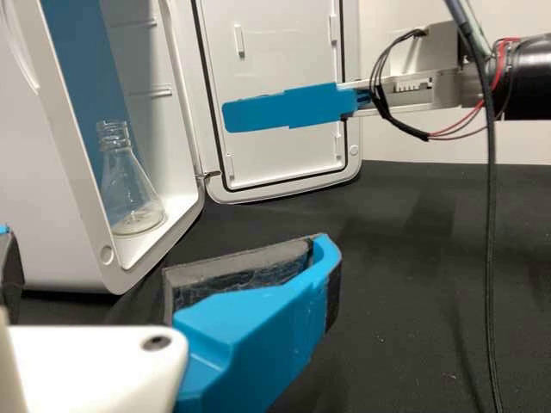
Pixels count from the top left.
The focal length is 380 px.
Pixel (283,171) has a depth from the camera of 25 inches.
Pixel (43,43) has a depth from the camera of 12 inches.
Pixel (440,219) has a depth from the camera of 20 inches.
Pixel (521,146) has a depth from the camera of 25 inches.
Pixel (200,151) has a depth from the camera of 23 inches.
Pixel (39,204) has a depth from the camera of 14 inches.
